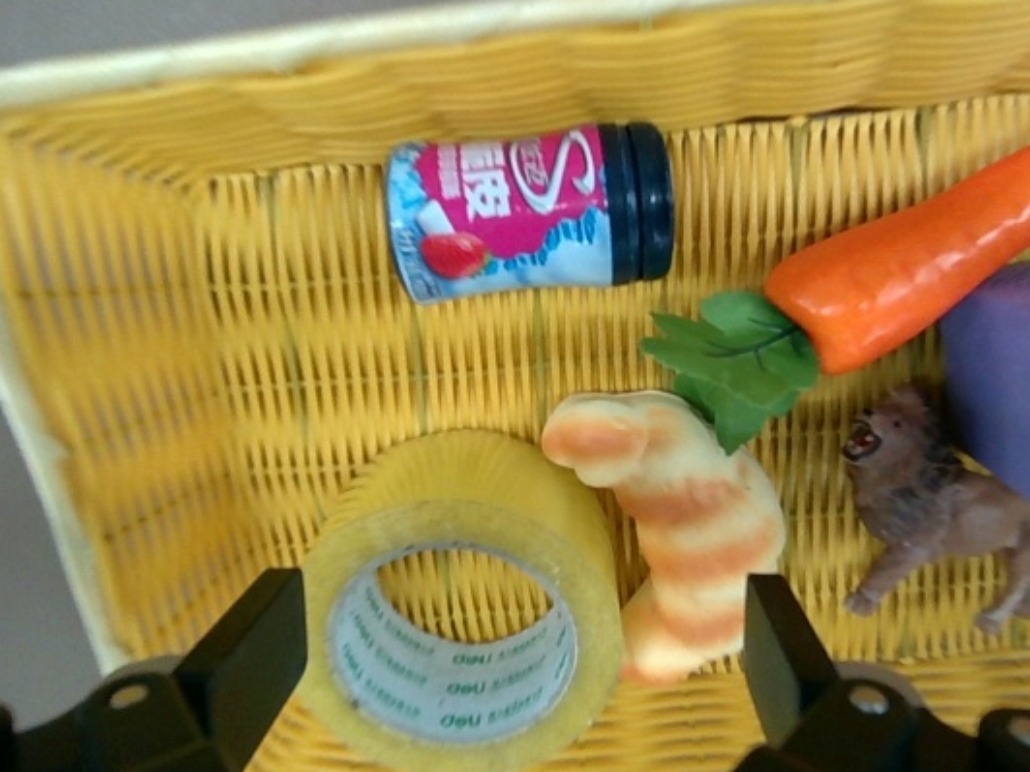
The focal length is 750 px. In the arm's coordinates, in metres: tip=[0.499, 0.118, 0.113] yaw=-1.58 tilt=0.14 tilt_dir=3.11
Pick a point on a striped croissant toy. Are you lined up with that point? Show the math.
Striped croissant toy: at (703, 507)
Going straight down, the gripper lands at: (548, 422)
Error right in the image ≈ 0.051 m
Error up in the image ≈ -0.024 m
Image right, in the arm's axes = (cos(yaw), sin(yaw)) = (cos(-1.58), sin(-1.58)) = (-0.009, -1.000)
Image up, in the arm's axes = (-sin(yaw), cos(yaw)) = (1.000, -0.009)
Move = error right × image right + error up × image up = 0.051 × (-0.009, -1.000) + (-0.024) × (1.000, -0.009) = (-0.024, -0.051) m
New position = tip + move = (0.499, 0.118) + (-0.024, -0.051) = (0.475, 0.067) m
Distance to move = √((-0.024)² + (-0.051)²) = 0.056 m
Lined up (within 0.02 m)? 0.056 ≥ 0.02, so no
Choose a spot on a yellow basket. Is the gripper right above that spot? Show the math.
Yellow basket: at (204, 343)
Going straight down, the gripper lands at: (548, 422)
Error right in the image ≈ -0.122 m
Error up in the image ≈ 0.025 m
Image right, in the arm's axes = (cos(yaw), sin(yaw)) = (cos(-1.58), sin(-1.58)) = (-0.009, -1.000)
Image up, in the arm's axes = (-sin(yaw), cos(yaw)) = (1.000, -0.009)
Move = error right × image right + error up × image up = -0.122 × (-0.009, -1.000) + 0.025 × (1.000, -0.009) = (0.026, 0.122) m
New position = tip + move = (0.499, 0.118) + (0.026, 0.122) = (0.525, 0.240) m
Distance to move = √(0.026² + 0.122²) = 0.125 m
Lined up (within 0.02 m)? 0.125 ≥ 0.02, so no
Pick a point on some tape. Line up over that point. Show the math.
Tape: at (419, 701)
Going straight down, the gripper lands at: (548, 422)
Error right in the image ≈ -0.047 m
Error up in the image ≈ -0.102 m
Image right, in the arm's axes = (cos(yaw), sin(yaw)) = (cos(-1.58), sin(-1.58)) = (-0.009, -1.000)
Image up, in the arm's axes = (-sin(yaw), cos(yaw)) = (1.000, -0.009)
Move = error right × image right + error up × image up = -0.047 × (-0.009, -1.000) + (-0.102) × (1.000, -0.009) = (-0.102, 0.048) m
New position = tip + move = (0.499, 0.118) + (-0.102, 0.048) = (0.397, 0.166) m
Distance to move = √((-0.102)² + 0.048²) = 0.113 m
Lined up before moving (within 0.02 m)? 0.113 ≥ 0.02, so no
